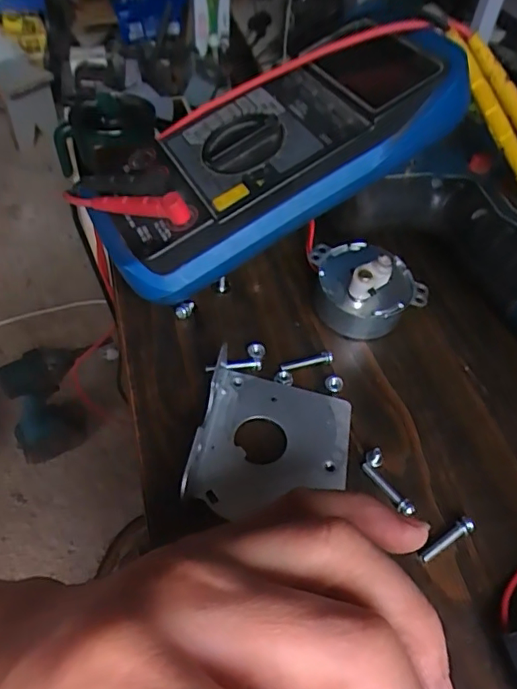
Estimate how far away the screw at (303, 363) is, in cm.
25.7
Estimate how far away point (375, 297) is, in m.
0.251
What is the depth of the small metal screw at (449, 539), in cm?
20.5
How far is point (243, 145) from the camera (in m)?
0.250
